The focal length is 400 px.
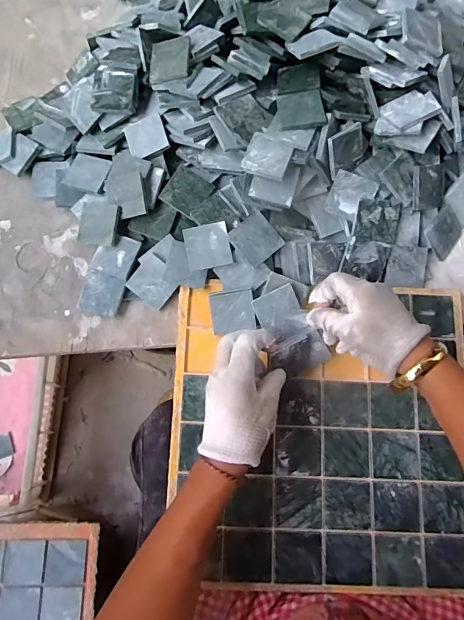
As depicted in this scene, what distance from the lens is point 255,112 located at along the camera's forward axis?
1.512 ft

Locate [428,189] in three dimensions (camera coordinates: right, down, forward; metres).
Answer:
(0.226, -0.138, 0.457)

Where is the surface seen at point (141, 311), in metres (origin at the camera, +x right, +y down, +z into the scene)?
(-0.109, 0.002, 0.481)

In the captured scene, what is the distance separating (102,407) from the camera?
91.0 centimetres

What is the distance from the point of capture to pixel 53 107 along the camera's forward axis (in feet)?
1.638

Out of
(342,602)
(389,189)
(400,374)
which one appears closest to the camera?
(400,374)

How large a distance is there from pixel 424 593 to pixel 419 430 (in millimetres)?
159

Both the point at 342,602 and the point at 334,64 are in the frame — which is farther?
the point at 334,64

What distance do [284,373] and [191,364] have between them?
11.7 cm

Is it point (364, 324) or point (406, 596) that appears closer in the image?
point (364, 324)

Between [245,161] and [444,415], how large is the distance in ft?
1.058

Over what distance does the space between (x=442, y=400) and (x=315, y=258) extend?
0.201 m

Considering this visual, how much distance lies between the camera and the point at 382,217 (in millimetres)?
455

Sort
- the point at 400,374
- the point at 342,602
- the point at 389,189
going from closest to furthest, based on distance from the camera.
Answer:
1. the point at 400,374
2. the point at 342,602
3. the point at 389,189

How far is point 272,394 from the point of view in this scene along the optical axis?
380 millimetres

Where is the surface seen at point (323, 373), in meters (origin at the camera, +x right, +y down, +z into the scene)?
(0.104, 0.072, 0.454)

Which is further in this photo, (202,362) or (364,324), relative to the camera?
(202,362)

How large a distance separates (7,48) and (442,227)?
653mm

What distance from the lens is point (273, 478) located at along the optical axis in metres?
0.432

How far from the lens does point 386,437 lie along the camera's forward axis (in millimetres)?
435

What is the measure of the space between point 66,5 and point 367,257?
0.597m

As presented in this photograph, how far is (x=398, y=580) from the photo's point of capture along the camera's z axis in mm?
408

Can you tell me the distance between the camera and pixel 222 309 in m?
0.451
